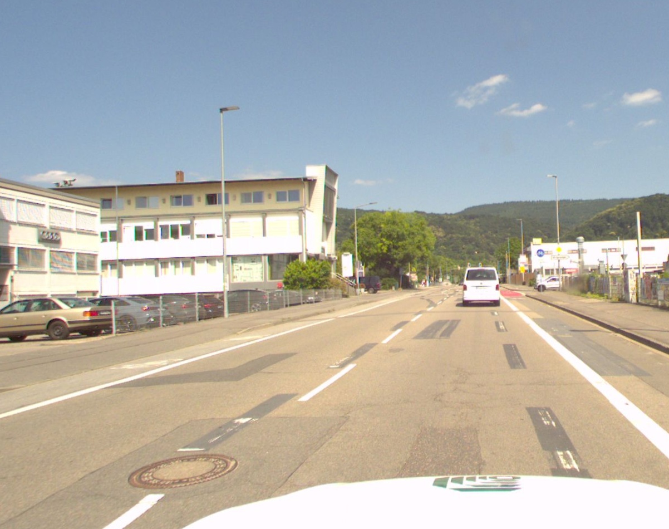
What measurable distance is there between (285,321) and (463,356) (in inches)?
568

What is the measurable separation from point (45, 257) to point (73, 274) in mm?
2720

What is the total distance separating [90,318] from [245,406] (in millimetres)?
14691

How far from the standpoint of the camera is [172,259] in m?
56.1

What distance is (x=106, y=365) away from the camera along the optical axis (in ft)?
43.9

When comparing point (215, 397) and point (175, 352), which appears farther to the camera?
point (175, 352)

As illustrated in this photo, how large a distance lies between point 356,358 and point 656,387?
18.4ft

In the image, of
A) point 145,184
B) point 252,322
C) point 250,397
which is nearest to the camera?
point 250,397

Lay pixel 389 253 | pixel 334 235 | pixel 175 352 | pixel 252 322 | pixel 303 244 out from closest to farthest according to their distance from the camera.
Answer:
pixel 175 352 → pixel 252 322 → pixel 303 244 → pixel 334 235 → pixel 389 253

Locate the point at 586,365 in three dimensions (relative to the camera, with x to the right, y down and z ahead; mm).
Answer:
(4276, 1693, 8456)

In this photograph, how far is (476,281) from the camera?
83.2ft

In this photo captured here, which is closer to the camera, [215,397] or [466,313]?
[215,397]

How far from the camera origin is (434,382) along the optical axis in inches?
303

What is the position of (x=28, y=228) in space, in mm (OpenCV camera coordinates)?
(-19084, -2298, 41573)

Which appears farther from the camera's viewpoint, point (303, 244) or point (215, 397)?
point (303, 244)

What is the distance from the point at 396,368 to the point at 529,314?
39.4 feet

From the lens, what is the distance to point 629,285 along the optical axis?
20563 mm

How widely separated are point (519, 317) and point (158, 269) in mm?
43768

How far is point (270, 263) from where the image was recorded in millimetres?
54097

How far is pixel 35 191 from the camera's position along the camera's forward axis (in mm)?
42247

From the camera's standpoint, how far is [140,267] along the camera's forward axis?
5696cm

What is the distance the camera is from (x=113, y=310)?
19.1 metres

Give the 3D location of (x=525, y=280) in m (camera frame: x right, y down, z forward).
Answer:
(26.87, 2.26, 71.78)
